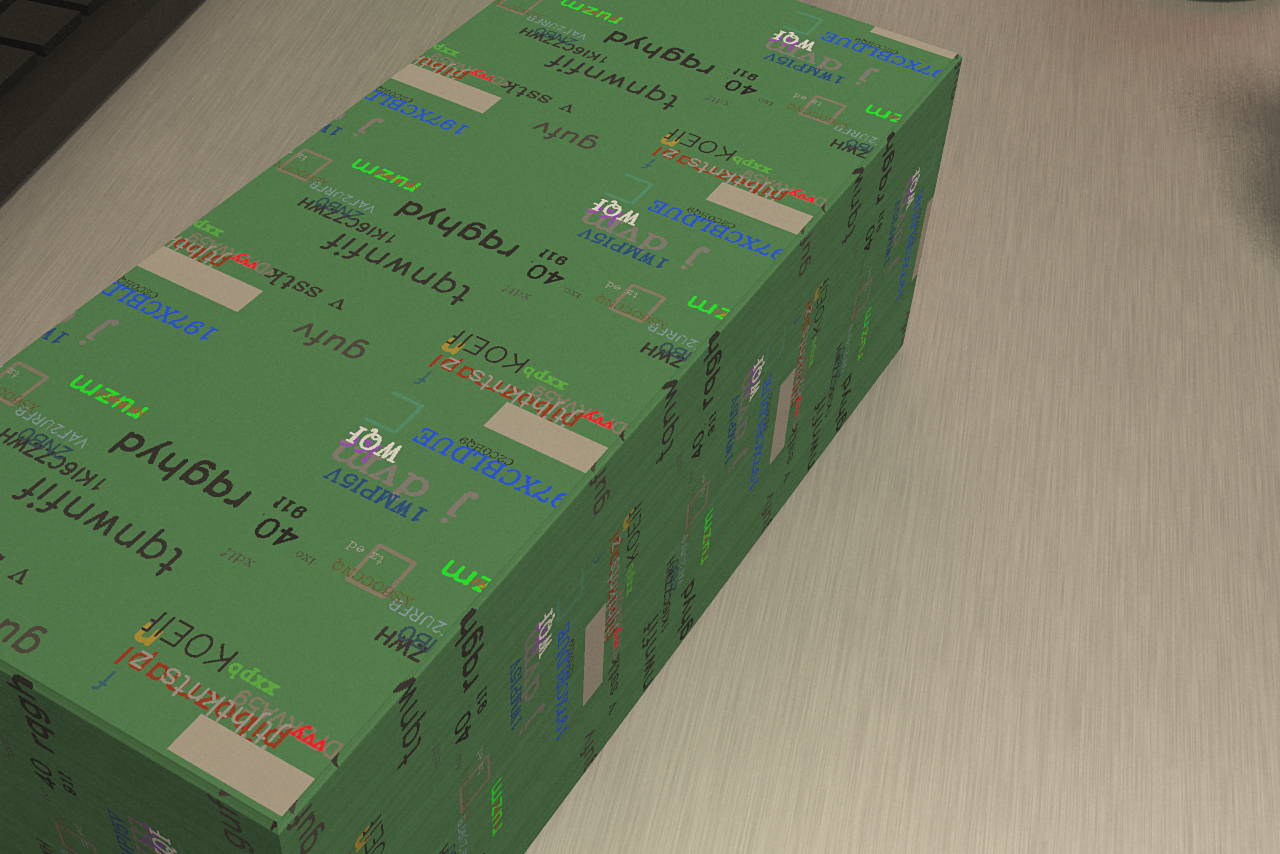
### Camera-wise, the spot at pixel (309, 806) or the spot at pixel (744, 638), which is closer?
the spot at pixel (309, 806)

### Using depth, how far is the spot at pixel (282, 755) from the spot at pixel (309, 806)?
0.006 metres

### From this vantage point, how far off is the spot at pixel (84, 565)?
0.198 metres

### which of the spot at pixel (1171, 296) and the spot at pixel (120, 478) does the camera see from farther away
the spot at pixel (1171, 296)

